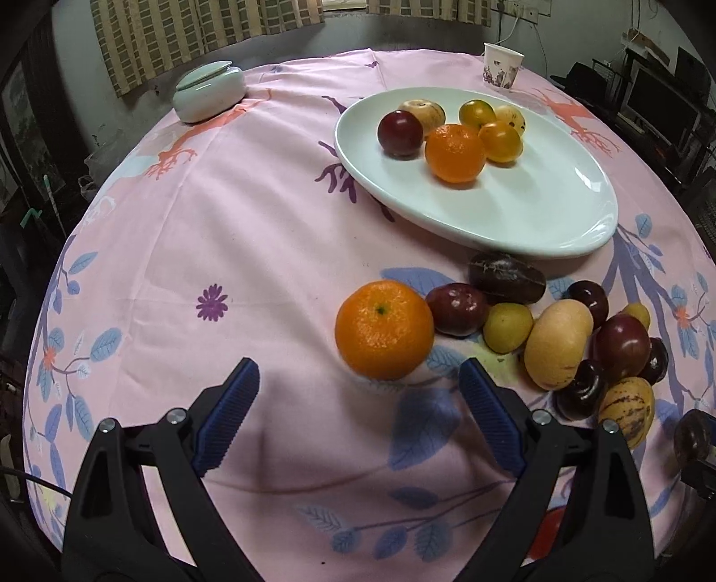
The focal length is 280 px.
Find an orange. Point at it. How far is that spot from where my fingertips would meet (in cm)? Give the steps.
Where the fingertips would meet: at (357, 355), depth ≈ 13.1 cm
Orange: at (384, 324), depth ≈ 11.1 cm
Forward = object depth - fingertip depth = 11.1 - 13.1 = -2.0 cm
Right of the fingertips ≈ 1.1 cm
Down from the fingertips ≈ -1.8 cm
Distance = sqrt(forward^2 + right^2 + down^2) = sqrt((-2.0)^2 + 1.1^2 + (-1.8)^2) = 2.9 cm
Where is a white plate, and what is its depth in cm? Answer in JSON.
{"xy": [553, 205], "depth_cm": 18.0}
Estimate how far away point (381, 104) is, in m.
0.239
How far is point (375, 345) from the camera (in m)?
0.110
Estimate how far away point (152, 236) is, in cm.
20.0
